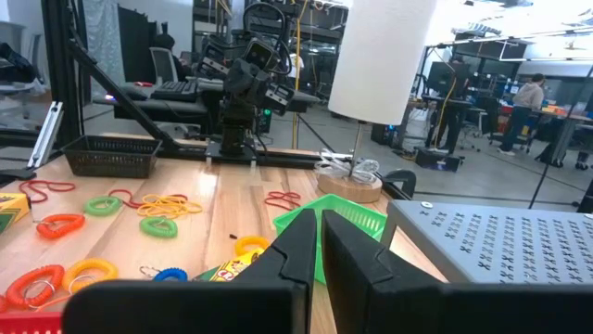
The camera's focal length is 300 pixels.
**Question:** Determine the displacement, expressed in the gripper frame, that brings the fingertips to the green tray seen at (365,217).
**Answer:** 9.7 cm to the right, 17.8 cm down, 31.3 cm forward

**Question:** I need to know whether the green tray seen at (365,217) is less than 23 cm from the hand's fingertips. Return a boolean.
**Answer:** false

